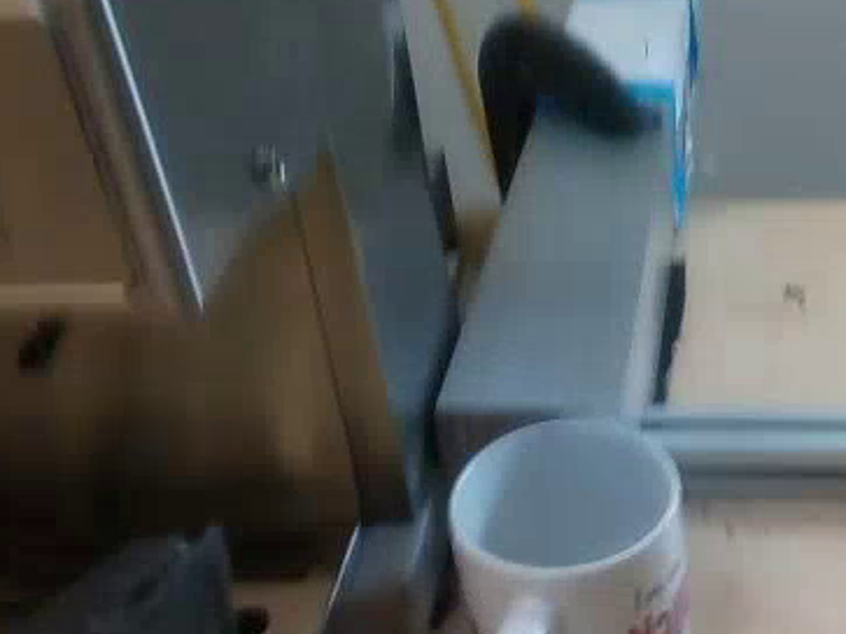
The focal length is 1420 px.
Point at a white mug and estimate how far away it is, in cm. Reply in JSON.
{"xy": [565, 511], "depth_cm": 53.3}
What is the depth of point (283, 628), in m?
0.497
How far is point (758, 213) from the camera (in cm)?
84.3
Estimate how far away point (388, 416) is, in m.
0.521
